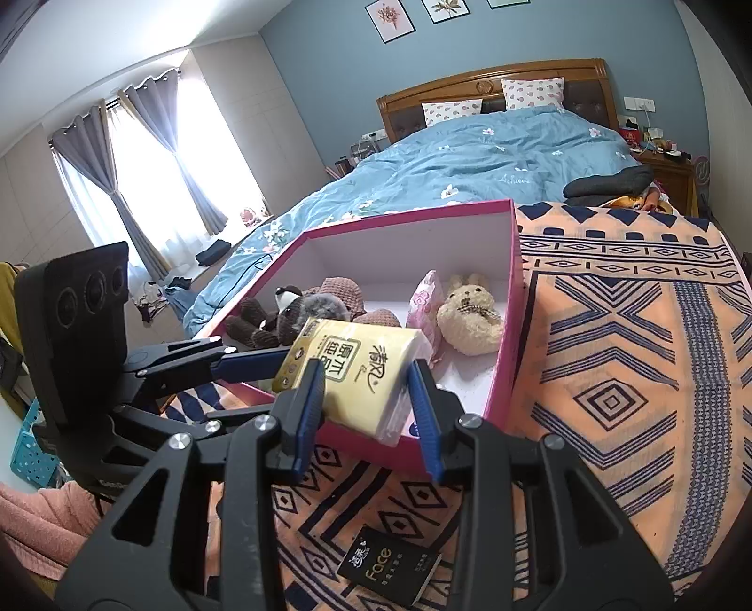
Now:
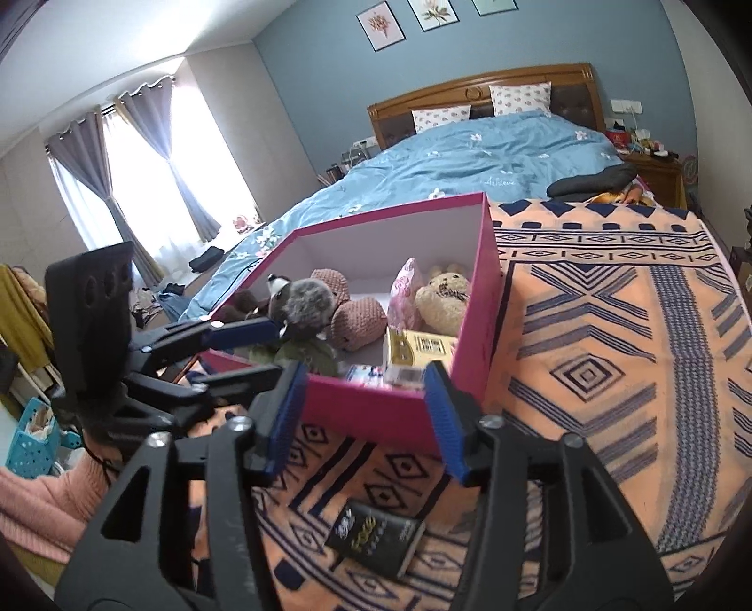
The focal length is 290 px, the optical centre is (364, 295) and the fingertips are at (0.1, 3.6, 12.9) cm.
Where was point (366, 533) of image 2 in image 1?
[381, 562]
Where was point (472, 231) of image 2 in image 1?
[499, 242]
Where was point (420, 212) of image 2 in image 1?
[441, 218]
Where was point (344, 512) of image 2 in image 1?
[358, 540]
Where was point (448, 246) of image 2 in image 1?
[470, 255]
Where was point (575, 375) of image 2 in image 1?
[598, 401]
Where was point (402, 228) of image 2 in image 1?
[421, 235]
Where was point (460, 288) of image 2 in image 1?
[483, 303]
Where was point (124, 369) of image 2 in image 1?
[113, 397]
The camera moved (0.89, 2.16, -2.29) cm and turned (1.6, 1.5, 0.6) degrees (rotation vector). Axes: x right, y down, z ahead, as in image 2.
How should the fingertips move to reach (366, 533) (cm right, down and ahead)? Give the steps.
In image 1: (381, 562)
Lens distortion: too large to triangulate
Estimated depth ≈ 15.1 cm
Right of the camera ≈ 0.1 cm
Down from the camera ≈ 16.6 cm
Offset = (right, down, depth) − fingertips = (0.1, 16.6, 15.1) − (0.1, 3.6, 12.9) = (0.0, 13.0, 2.2) cm
Between the fingers? no
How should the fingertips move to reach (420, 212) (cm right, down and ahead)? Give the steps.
In image 1: (441, 218)
Lens distortion: small
With the camera's turn undone = (441, 218) rotated by (-1.6, -1.5, -0.6) degrees = (432, 226)
Parallax in y = 226 − 212 = 14 px
Pixels from centre = 226 − 295 = -69 px
Depth = (focal length × move down − pixels from centre × move ahead) / parallax = (290 × 2.16 − (-69) × (-2.29)) / 14 = (626.4 − 158.01) / 14 = 468.39 / 14 = 33.5 cm
Right of the camera ≈ 6.8 cm
Down from the camera ≈ -9.9 cm
Offset = (right, down, depth) − fingertips = (6.8, -9.9, 33.5) − (0.1, 3.6, 12.9) = (6.7, -13.5, 20.6) cm
Between the fingers? no
